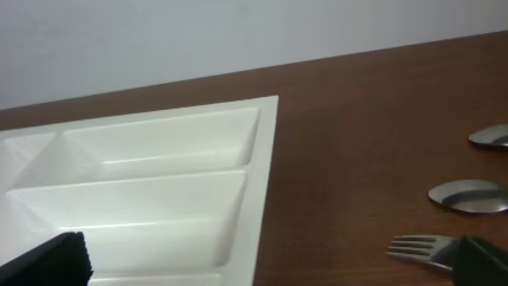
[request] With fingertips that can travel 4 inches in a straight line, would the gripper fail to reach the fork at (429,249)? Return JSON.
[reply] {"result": true}
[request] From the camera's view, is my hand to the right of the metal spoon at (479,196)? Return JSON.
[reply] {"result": false}
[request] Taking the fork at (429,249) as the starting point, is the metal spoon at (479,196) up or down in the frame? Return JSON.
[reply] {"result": "up"}
